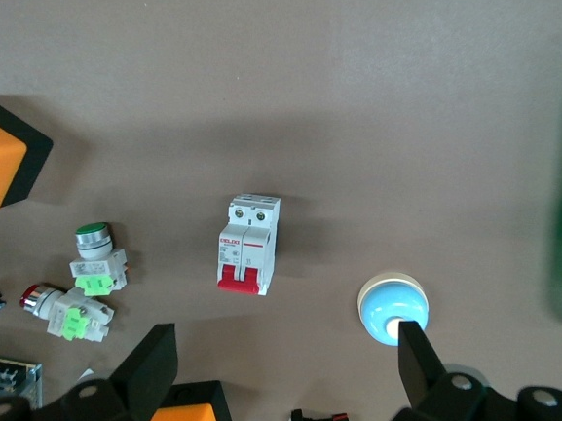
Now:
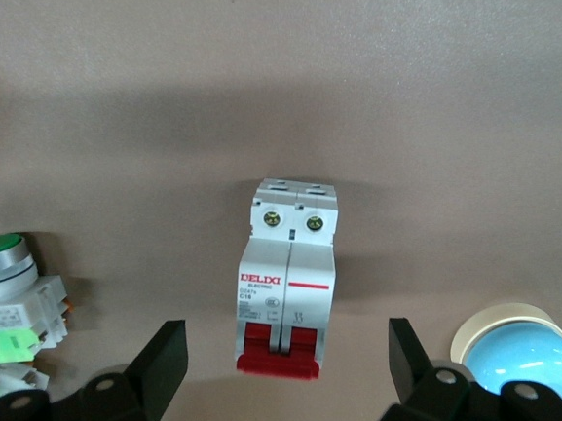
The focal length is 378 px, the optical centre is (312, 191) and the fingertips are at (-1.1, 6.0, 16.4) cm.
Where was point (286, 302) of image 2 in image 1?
[242, 253]
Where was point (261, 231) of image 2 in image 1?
[234, 220]
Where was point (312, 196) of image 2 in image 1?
[262, 202]
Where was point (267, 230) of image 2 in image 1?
[237, 219]
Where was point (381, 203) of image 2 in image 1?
[308, 208]
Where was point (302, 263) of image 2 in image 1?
[251, 234]
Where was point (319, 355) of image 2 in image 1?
[259, 282]
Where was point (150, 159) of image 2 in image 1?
[175, 178]
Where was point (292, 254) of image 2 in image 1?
[248, 231]
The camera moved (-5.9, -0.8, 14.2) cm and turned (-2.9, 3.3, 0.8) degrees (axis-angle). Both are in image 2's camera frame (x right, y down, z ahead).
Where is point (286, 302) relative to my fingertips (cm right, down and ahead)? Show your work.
Match in image 1: (242, 253)
Lens distortion: small
Without the rotation = (242, 253) rotated by (2.9, -3.3, -0.8) degrees = (221, 235)
Parallax in y = 235 - 302 = -67 px
Pixels from centre = 235 - 191 = 44 px
Depth = (focal length × move down - pixels from centre × move ahead) / parallax = (378 × (-0.8) - 44 × 14.2) / (-67) = (-302.4 - 624.8) / (-67) = -927.2 / (-67) = 13.8 cm
Right of the camera = (x - centre x) × depth / focal length = (286 - 312) × 13.8 / 378 = -0.9 cm
Down from the camera = (y - centre y) × depth / focal length = (302 - 191) × 13.8 / 378 = 4.1 cm
From the fingertips = (right, down, depth) - fingertips = (-0.9, 4.1, 13.8) - (-1.1, 6.0, 16.4) = (0.2, -1.9, -2.6) cm
Is that point where the fingertips would close? no
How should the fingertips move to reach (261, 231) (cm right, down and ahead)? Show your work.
Match in image 1: (234, 220)
Lens distortion: small
Without the rotation = (234, 220) rotated by (2.9, -3.3, -0.8) degrees = (212, 202)
Parallax in x = 212 - 261 = -49 px
Pixels from centre = 212 - 312 = -100 px
Depth = (focal length × move right - pixels from centre × move ahead) / parallax = (378 × (-5.9) - (-100) × 14.2) / (-49) = (-2230.2 - (-1420)) / (-49) = -810.2 / (-49) = 16.5 cm
Right of the camera = (x - centre x) × depth / focal length = (261 - 312) × 16.5 / 378 = -2.2 cm
Down from the camera = (y - centre y) × depth / focal length = (231 - 191) × 16.5 / 378 = 1.7 cm
From the fingertips = (right, down, depth) - fingertips = (-2.2, 1.7, 16.5) - (-1.1, 6.0, 16.4) = (-1.1, -4.3, 0.1) cm
Is that point where the fingertips would close? no
